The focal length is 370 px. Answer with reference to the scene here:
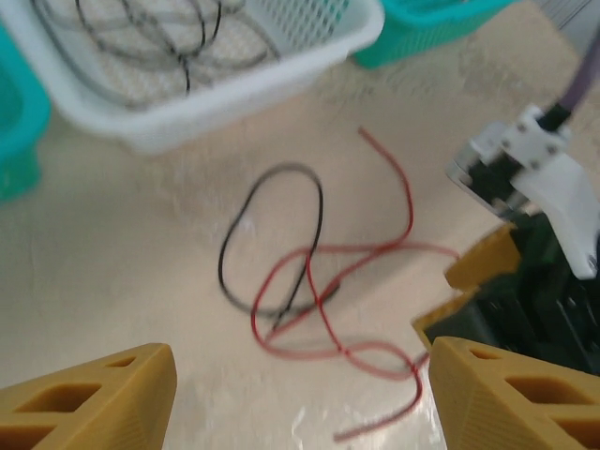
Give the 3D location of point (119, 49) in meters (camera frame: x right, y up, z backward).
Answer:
(-0.172, 0.168, -0.351)

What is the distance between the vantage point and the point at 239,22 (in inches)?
15.68

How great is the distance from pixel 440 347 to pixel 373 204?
0.937 feet

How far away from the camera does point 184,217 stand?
1.043ft

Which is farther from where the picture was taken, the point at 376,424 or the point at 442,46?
the point at 442,46

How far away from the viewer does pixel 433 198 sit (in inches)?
15.19

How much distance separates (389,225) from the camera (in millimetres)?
362

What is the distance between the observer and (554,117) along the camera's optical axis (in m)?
0.160

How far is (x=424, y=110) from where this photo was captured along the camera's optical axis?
16.78 inches

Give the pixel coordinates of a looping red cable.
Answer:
(410,201)

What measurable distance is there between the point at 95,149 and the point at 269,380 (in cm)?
24.7

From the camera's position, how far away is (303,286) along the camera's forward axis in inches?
12.64

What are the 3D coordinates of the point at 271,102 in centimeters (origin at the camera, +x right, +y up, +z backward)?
(-2.5, 12.1, -36.9)

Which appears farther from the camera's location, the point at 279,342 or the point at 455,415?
the point at 279,342

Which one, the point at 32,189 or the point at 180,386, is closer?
the point at 180,386

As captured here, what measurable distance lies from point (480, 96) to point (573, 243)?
1.176ft

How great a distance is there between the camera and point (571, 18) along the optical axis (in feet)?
1.915

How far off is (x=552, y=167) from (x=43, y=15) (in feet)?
1.392
